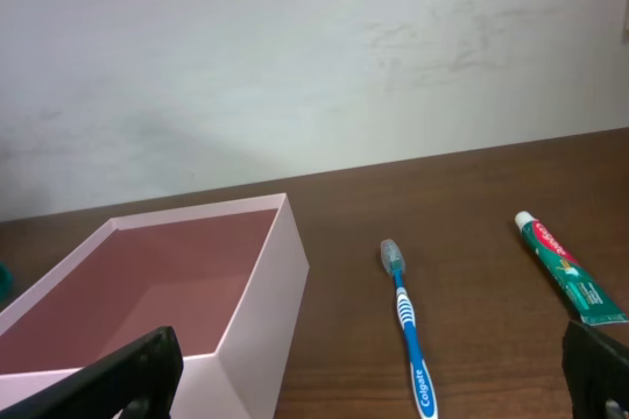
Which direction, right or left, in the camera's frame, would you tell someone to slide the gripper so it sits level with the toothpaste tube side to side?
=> right
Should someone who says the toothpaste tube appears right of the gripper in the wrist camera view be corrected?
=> no
